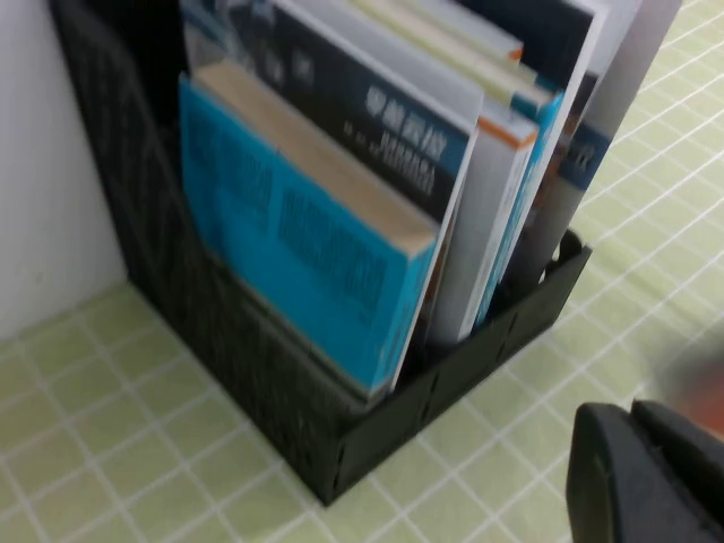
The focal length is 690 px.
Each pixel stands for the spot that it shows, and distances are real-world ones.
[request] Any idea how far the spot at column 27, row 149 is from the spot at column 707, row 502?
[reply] Around 47.2cm, point to point.
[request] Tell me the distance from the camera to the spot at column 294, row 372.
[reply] It's 44.6cm away.
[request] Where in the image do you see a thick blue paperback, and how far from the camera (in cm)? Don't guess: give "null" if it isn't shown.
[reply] column 306, row 248, 36.6cm
